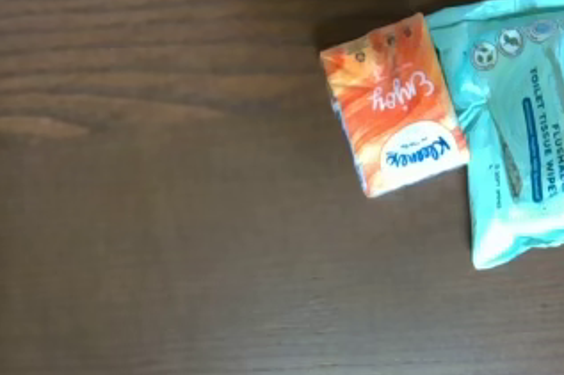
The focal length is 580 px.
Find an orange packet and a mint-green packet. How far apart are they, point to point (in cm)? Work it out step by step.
Orange packet: at (383, 68), depth ≈ 27.1 cm
Mint-green packet: at (548, 183), depth ≈ 25.8 cm
Gap in the image plane ≈ 9.2 cm
Depth gap = 27.1 - 25.8 = 1.3 cm
Straight-line distance = √(gap in the image plane² + depth gap²) = √(9.2² + 1.3²) = 9.3 cm
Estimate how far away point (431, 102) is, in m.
0.267
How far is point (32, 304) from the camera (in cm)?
31.6
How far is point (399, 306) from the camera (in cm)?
30.4
